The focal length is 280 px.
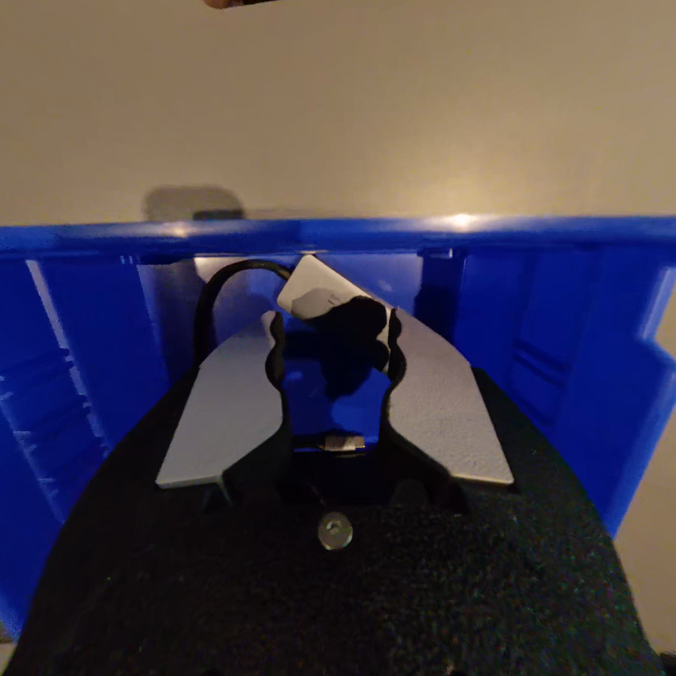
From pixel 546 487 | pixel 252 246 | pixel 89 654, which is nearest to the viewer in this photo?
pixel 89 654

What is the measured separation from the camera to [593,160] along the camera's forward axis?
0.468 feet

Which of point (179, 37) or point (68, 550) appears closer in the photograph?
point (68, 550)

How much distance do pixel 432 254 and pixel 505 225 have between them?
0.102 meters

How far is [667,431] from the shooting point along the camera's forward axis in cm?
20.1

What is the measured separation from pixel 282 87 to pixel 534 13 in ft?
0.373

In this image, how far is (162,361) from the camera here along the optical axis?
0.585 feet

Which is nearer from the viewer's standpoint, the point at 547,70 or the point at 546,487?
the point at 546,487

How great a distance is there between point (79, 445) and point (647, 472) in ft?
1.197

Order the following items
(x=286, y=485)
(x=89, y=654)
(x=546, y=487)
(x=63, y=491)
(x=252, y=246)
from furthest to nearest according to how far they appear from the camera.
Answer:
(x=286, y=485) → (x=63, y=491) → (x=252, y=246) → (x=546, y=487) → (x=89, y=654)

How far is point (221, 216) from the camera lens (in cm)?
15.2

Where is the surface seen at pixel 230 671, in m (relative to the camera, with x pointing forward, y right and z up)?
(0.036, -0.014, -0.043)

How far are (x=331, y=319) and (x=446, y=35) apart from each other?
138 mm

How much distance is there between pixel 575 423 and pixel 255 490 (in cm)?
10.5

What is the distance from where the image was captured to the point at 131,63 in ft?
0.423

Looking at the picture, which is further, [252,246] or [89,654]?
[252,246]

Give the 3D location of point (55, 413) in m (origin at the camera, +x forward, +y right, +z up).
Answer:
(0.117, -0.117, -0.031)

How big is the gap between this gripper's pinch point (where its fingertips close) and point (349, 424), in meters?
0.087

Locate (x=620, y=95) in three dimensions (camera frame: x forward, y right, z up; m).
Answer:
(0.133, 0.133, 0.114)

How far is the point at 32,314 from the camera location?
0.355ft

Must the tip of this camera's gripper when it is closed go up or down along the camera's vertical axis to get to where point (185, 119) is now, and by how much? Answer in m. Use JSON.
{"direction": "up", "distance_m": 0.096}

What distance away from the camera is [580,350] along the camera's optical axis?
0.306 feet

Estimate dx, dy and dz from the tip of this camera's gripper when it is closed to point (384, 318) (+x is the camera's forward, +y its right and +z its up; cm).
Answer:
(1.0, 2.6, 0.1)

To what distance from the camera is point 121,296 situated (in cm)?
14.8

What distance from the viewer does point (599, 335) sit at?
87 millimetres

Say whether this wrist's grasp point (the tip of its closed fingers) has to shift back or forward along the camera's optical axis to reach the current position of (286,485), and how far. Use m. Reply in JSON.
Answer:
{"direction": "forward", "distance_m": 0.047}

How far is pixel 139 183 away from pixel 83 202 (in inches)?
1.29
